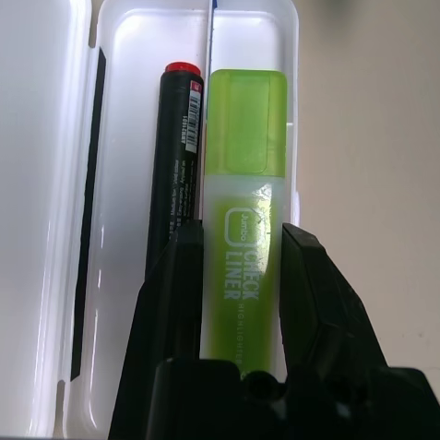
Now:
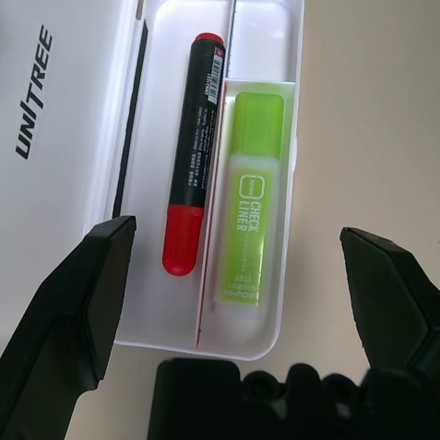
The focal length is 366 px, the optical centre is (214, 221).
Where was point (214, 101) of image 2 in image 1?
[193, 149]
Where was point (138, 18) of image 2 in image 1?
[92, 46]
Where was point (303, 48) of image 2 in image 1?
[297, 73]
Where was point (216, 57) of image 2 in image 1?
[192, 93]
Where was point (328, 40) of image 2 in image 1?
[327, 62]
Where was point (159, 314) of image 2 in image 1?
hidden
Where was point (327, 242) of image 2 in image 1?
hidden
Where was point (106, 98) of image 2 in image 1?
[57, 152]
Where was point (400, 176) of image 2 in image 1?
[421, 229]
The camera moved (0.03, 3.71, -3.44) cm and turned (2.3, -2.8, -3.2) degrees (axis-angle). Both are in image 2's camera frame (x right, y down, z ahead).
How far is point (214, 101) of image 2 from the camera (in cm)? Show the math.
In image 1: (193, 149)
Lens distortion: small
Corrected for the turn = (193, 149) rotated by (-2.3, 2.8, 3.2) degrees = (215, 164)
Parallax in y = 164 - 101 = 63 px
Pixels from centre = 164 - 221 = -57 px
Depth = (focal length * move down - pixels from centre * move ahead) / parallax = (366 * 3.71 - (-57) * (-3.44)) / 63 = (1357.86 - 196.08) / 63 = 1161.78 / 63 = 18.4 cm
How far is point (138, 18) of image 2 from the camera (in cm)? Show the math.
In image 1: (92, 46)
Lens distortion: small
Corrected for the turn = (92, 46) rotated by (-2.3, 2.8, 3.2) degrees = (123, 60)
Parallax in y = 60 - 18 = 42 px
Pixels from centre = 60 - 221 = -161 px
Depth = (focal length * move down - pixels from centre * move ahead) / parallax = (366 * 3.71 - (-161) * (-3.44)) / 42 = (1357.86 - 553.84) / 42 = 804.02 / 42 = 19.1 cm
